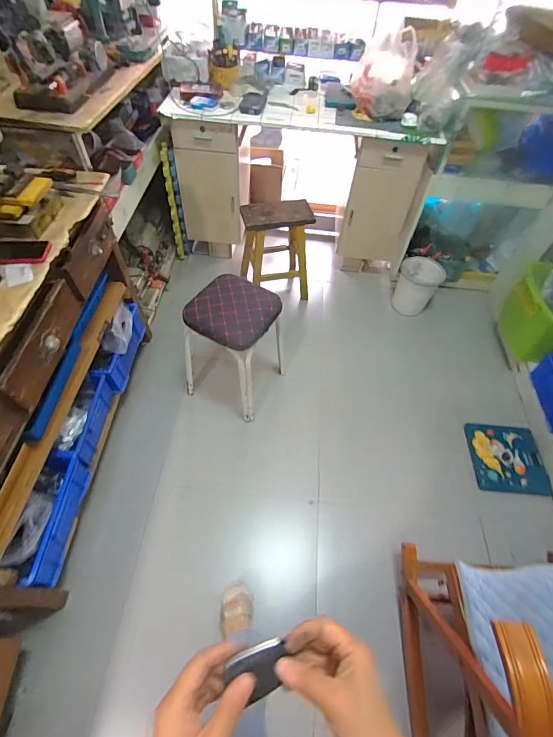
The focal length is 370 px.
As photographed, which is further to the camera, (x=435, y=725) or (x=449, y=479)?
(x=449, y=479)

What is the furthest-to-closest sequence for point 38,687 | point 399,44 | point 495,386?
point 495,386
point 399,44
point 38,687

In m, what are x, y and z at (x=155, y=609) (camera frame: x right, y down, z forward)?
(-0.378, 0.753, 1.139)

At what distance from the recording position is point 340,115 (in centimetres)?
156.1

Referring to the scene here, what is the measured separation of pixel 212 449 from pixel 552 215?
1726 mm

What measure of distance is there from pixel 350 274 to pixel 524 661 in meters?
1.757

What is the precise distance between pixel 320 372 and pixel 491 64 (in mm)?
1367

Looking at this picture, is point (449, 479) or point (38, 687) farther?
point (449, 479)

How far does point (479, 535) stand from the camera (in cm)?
129.7

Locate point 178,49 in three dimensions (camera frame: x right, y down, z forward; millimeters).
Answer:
(-428, -1393, 1597)

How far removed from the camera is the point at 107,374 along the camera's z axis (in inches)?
51.66

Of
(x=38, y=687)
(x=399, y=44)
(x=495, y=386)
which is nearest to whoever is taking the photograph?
(x=38, y=687)

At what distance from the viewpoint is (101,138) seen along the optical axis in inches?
56.36

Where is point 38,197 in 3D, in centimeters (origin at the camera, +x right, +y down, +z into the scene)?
(-58.9, -42.3, 90.5)

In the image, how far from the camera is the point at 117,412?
142.8 centimetres

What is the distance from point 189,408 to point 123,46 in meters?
1.336

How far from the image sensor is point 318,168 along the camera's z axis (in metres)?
2.439

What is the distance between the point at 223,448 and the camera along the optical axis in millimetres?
1477

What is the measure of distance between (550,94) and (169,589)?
7.599 ft

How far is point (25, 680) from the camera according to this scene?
39.83 inches

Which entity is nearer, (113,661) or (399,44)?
(113,661)

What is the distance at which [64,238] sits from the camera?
3.059 ft

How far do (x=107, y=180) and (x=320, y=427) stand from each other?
1125 mm
